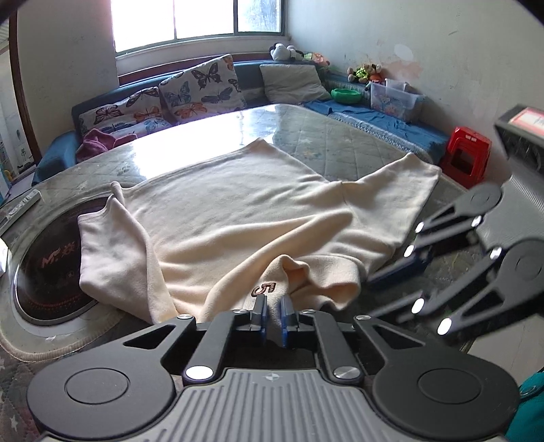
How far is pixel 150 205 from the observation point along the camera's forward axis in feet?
1.005

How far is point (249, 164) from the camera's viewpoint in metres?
0.373

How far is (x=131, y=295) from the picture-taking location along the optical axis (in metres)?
0.189

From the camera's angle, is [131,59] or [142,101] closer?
[142,101]

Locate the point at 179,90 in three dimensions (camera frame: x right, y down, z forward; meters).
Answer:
(-0.683, -1.076, 1.508)

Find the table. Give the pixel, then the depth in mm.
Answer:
(340, 136), 490 mm

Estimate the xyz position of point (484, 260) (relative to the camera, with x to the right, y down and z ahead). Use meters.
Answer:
(0.125, 0.013, 0.110)

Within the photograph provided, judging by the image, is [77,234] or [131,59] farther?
[131,59]

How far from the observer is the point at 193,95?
5.157 feet

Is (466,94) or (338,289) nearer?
(338,289)

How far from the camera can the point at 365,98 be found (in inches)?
73.03

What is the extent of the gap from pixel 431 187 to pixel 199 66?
186.0 centimetres

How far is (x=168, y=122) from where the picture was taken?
60.70 inches

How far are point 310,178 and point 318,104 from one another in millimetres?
1818

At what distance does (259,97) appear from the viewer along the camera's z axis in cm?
194.0

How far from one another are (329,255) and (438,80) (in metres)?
2.166

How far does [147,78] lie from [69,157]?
3.943 ft

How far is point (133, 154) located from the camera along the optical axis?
0.452m
